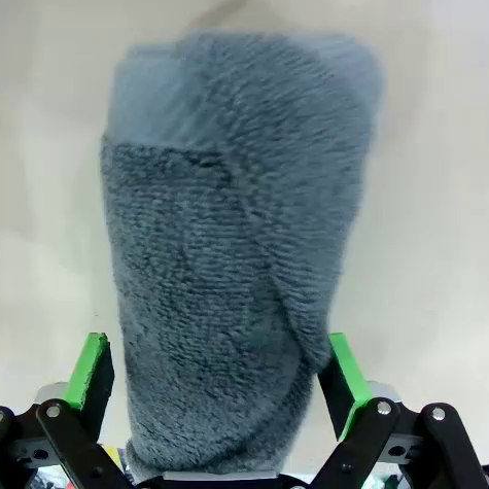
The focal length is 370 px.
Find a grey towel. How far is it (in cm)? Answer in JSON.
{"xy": [238, 134], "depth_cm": 9.1}
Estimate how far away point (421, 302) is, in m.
0.156
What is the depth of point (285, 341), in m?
0.111
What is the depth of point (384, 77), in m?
0.118
